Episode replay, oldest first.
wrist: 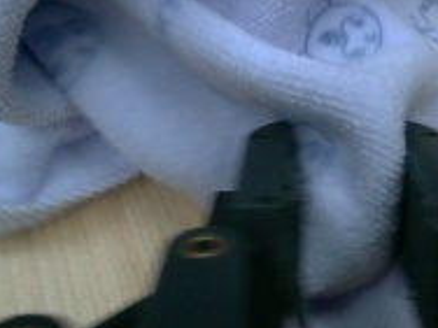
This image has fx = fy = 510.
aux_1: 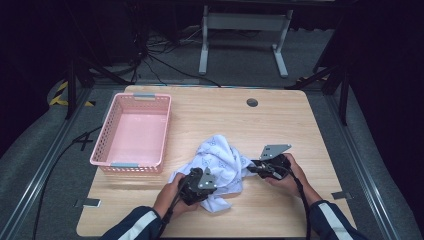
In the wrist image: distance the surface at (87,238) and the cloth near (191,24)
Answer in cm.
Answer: Approximately 6.3 cm
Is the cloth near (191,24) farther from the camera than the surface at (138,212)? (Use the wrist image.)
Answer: Nope
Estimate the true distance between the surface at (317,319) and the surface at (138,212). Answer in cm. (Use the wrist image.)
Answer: Approximately 5.3 cm
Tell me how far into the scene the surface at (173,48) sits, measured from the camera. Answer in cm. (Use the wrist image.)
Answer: Approximately 9.8 cm
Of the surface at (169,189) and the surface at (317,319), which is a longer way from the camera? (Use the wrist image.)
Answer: The surface at (169,189)
